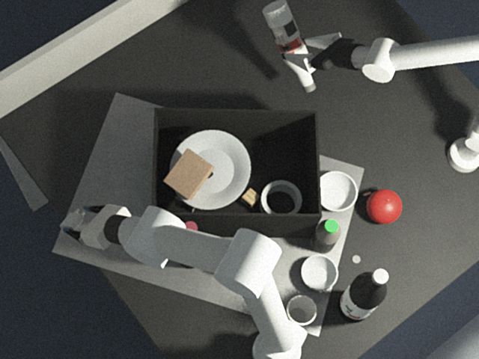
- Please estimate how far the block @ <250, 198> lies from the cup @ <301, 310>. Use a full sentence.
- The Euclidean distance from the block @ <250, 198> to the cup @ <301, 310> measures 0.29 metres.
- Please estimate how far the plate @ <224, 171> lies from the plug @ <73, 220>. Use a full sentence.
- The Euclidean distance from the plate @ <224, 171> to the plug @ <73, 220> measures 0.40 metres.
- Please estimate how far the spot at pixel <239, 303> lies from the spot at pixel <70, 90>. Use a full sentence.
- The Euclidean distance from the spot at pixel <239, 303> to the spot at pixel <70, 90> measures 0.69 metres.
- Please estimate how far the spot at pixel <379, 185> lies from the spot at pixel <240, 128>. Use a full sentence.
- The Euclidean distance from the spot at pixel <379, 185> to the spot at pixel <240, 128> measures 0.37 metres.
